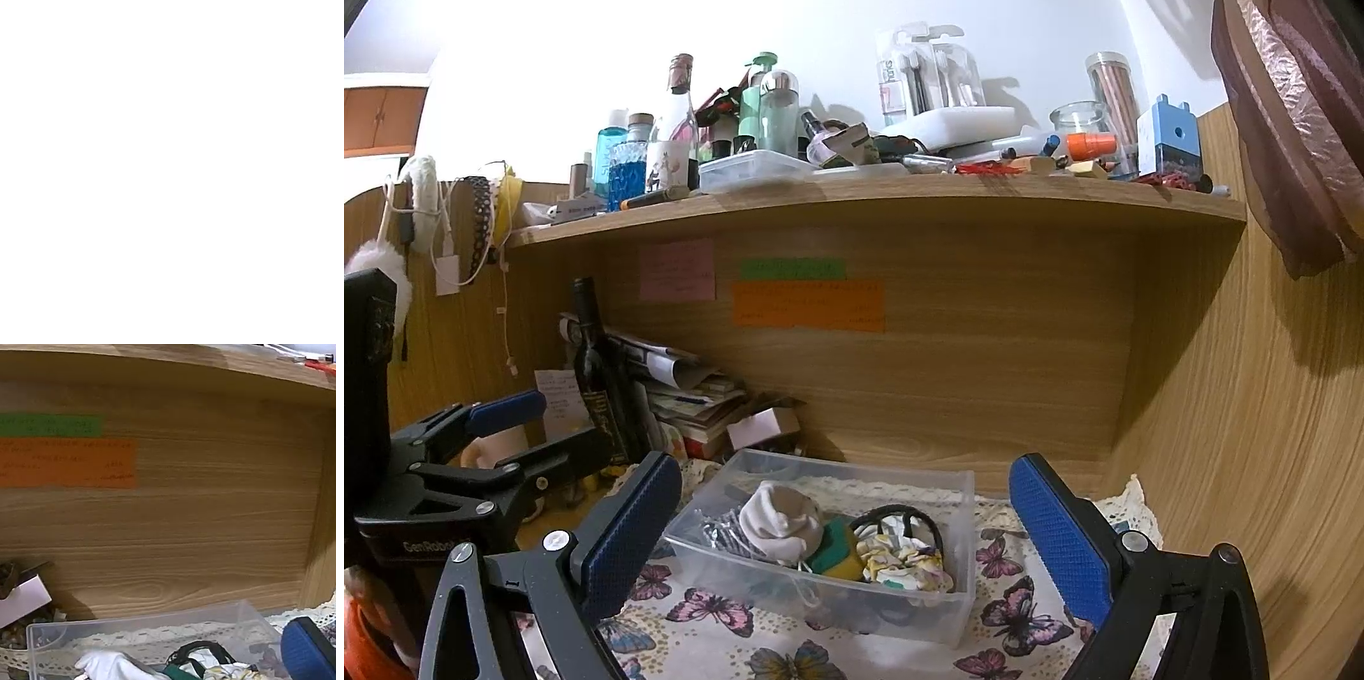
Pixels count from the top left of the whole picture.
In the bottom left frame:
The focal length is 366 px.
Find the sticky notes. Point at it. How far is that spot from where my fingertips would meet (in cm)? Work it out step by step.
Where the fingertips would meet: pixel (128, 612), depth ≈ 13.1 cm
Sticky notes: pixel (51, 469), depth ≈ 43.7 cm
Forward = object depth - fingertip depth = 43.7 - 13.1 = 30.6 cm
Right of the fingertips ≈ -9.5 cm
Down from the fingertips ≈ -9.3 cm
Straight-line distance = √(forward² + right² + down²) = √(30.6² + (-9.5)² + (-9.3)²) = 33.4 cm
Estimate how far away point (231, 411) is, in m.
0.474
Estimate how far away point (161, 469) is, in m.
0.474
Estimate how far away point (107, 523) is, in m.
0.475
